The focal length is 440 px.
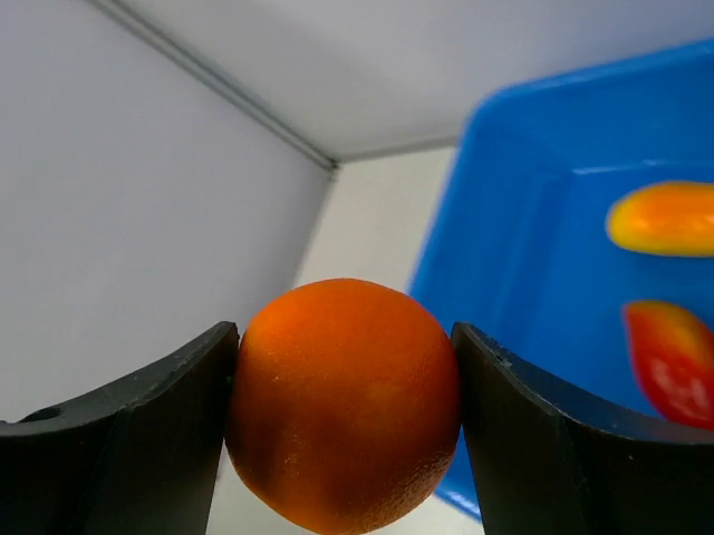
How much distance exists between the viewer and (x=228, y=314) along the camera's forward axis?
0.812m

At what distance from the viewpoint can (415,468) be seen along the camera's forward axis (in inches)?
4.38

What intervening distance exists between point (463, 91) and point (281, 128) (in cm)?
38.0

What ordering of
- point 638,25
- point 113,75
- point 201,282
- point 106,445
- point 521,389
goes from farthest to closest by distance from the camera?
1. point 201,282
2. point 113,75
3. point 638,25
4. point 521,389
5. point 106,445

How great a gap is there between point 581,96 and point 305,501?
0.442 meters

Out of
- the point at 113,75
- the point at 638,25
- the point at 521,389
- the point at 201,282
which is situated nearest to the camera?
the point at 521,389

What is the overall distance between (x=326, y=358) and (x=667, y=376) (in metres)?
0.326

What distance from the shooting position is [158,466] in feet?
0.277

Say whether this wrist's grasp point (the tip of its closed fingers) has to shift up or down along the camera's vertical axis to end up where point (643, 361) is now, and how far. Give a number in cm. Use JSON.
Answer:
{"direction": "down", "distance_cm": 5.1}

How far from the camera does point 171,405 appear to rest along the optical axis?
0.090 meters

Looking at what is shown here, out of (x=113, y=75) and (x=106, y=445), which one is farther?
(x=113, y=75)

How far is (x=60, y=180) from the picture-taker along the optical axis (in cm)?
63.1

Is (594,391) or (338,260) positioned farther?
(338,260)

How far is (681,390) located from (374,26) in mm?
491

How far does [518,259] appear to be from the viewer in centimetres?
48.3

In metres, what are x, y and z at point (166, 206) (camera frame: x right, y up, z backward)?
(-0.317, 0.108, -0.725)

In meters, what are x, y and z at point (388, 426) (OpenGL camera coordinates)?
(0.008, -0.038, -0.108)

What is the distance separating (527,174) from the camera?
19.15 inches

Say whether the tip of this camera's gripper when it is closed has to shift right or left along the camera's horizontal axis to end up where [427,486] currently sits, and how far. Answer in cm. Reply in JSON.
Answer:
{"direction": "right", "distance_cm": 2.3}

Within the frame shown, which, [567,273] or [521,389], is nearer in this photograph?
[521,389]

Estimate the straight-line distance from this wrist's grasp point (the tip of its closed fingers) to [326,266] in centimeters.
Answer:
66.7

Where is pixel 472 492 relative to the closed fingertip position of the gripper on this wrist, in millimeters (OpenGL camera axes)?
(91, -148, -180)

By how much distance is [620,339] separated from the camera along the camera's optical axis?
16.17 inches

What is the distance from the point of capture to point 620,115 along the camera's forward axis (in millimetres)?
413

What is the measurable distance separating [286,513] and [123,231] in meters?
0.687

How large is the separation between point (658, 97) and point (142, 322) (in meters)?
0.747

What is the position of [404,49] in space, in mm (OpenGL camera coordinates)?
(60, 279, -546)
